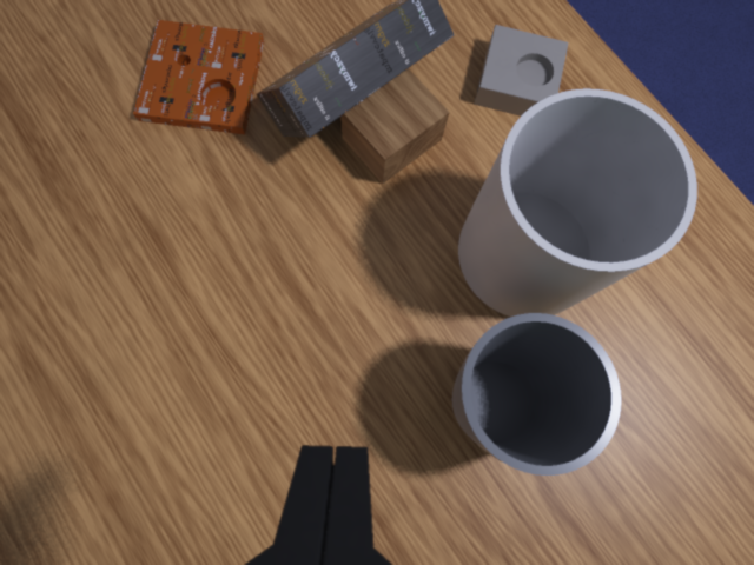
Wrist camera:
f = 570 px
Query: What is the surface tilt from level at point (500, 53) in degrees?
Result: 0
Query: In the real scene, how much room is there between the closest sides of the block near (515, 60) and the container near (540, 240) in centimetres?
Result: 6.5
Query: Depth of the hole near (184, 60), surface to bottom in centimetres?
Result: 0.8
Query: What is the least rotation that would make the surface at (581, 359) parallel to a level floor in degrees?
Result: 85
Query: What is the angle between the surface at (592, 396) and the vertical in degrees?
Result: 5
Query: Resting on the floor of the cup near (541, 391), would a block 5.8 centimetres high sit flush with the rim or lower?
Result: yes
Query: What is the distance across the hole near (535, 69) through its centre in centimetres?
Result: 3.1
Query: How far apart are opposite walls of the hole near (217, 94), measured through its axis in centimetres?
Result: 2.9
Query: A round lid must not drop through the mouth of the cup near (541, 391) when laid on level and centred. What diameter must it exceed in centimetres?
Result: 8.1
